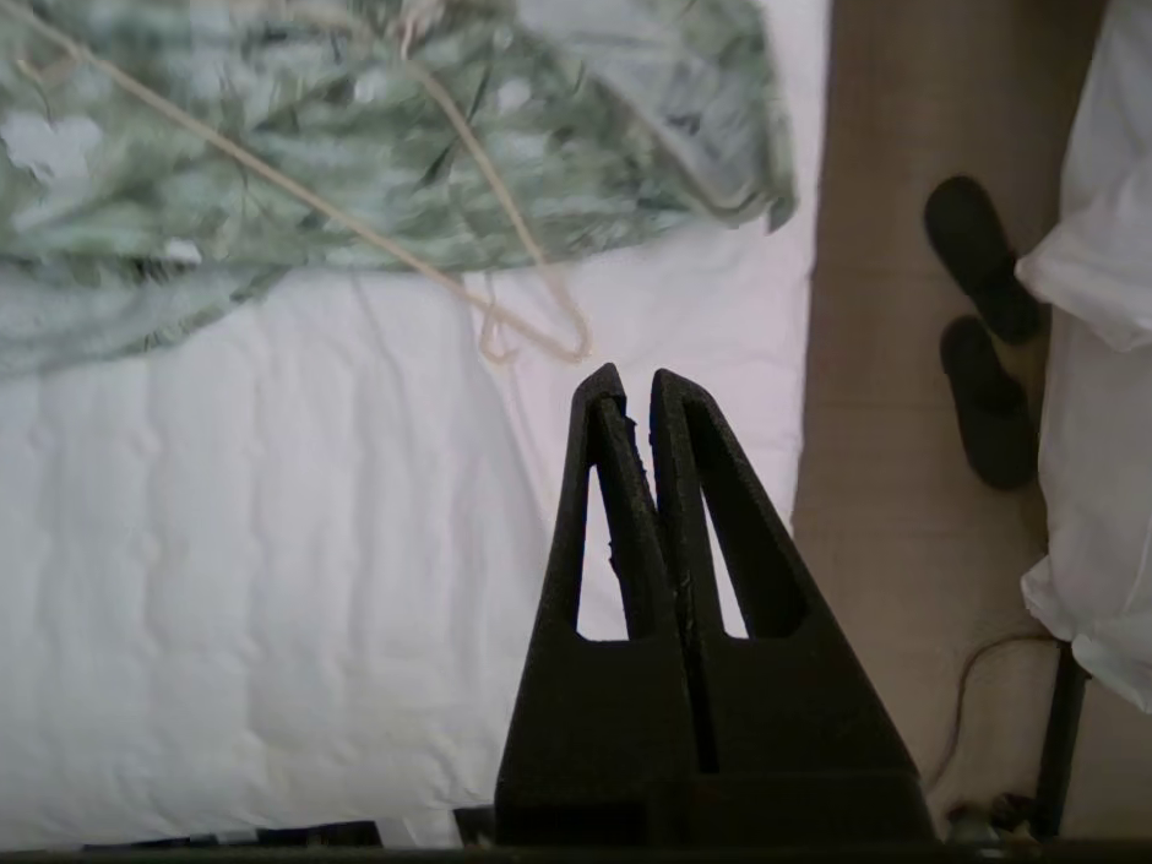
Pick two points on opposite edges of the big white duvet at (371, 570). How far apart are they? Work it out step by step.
True size ~ 36.1 cm
Edge pixels: (266, 301), (463, 805)
Size in pixels = sqrt((463 - 266)**2 + (805 - 301)**2) = 541 px
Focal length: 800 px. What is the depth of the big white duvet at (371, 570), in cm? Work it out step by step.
Distance from the camera = focal length * true size / size in pixels = 800 * 36.1 / 541 = 53.4 cm
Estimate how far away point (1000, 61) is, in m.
1.167
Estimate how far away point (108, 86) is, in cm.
44.3
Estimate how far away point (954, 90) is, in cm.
116.0
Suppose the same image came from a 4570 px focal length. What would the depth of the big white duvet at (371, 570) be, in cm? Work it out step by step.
Distance from the camera = focal length * true size / size in pixels = 4570 * 36.1 / 541 = 304.9 cm
